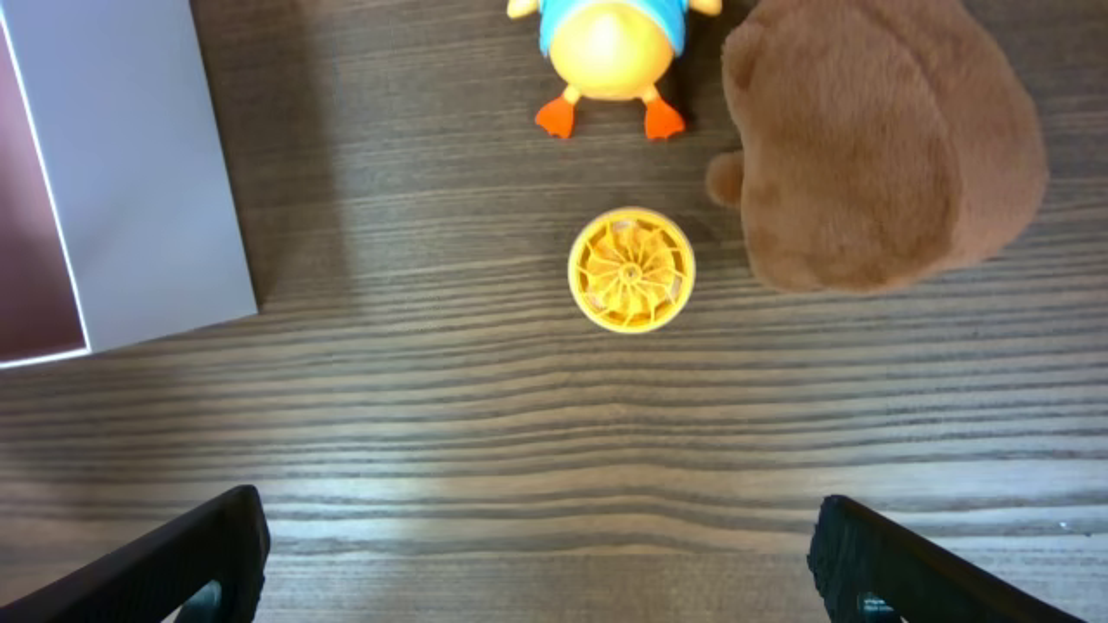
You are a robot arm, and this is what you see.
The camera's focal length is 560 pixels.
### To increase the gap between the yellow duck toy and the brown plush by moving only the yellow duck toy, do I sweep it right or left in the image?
left

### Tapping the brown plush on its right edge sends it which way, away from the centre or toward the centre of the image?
toward the centre

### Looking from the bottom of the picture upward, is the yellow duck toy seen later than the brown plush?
yes

